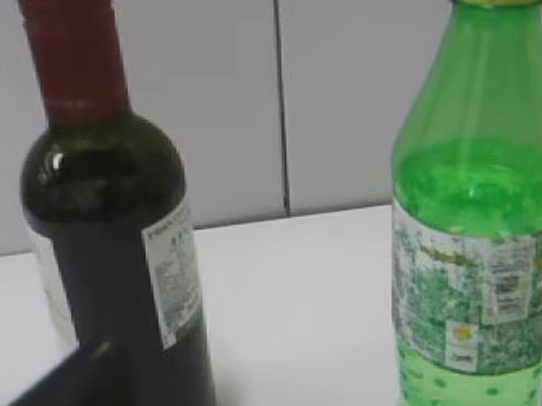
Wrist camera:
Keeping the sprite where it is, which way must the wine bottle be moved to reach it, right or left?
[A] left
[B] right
B
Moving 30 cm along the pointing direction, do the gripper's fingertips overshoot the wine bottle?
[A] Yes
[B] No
A
